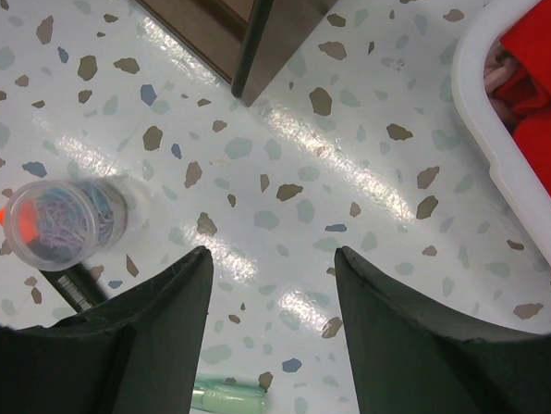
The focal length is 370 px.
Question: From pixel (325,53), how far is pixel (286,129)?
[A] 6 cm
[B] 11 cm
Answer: A

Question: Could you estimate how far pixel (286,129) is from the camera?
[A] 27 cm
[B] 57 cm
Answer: A

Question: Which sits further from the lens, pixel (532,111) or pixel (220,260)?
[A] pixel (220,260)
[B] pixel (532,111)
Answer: A

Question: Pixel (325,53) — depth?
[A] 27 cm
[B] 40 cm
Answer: A

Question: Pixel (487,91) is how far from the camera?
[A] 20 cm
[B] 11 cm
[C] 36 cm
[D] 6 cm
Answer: A

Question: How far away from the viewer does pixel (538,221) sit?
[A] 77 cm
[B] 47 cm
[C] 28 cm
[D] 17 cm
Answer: D

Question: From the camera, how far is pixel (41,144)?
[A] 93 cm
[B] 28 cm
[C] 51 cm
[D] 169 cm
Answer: B

